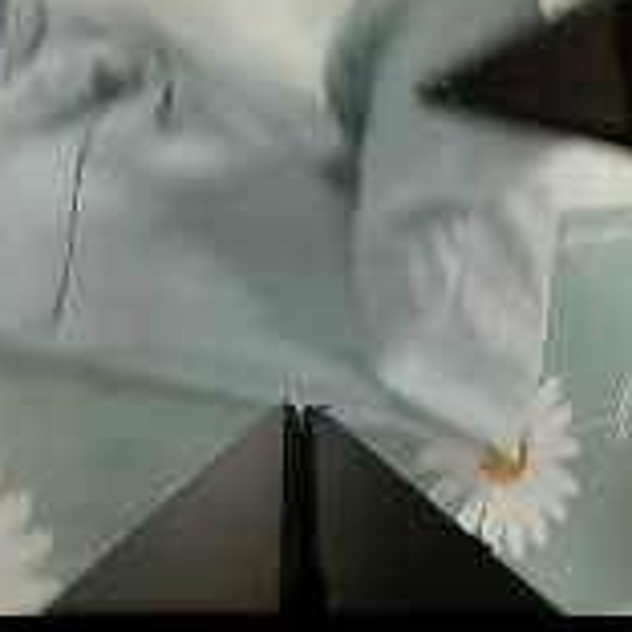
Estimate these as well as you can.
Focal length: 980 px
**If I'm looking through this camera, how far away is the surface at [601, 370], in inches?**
roughly 23.2 inches

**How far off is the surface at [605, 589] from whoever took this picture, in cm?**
roughly 56.4 centimeters

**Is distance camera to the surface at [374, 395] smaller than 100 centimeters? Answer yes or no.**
yes

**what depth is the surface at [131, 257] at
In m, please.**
roughly 0.439 meters

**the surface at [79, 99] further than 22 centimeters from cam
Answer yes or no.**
yes

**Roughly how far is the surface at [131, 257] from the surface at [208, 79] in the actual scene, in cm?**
roughly 10.1 centimeters

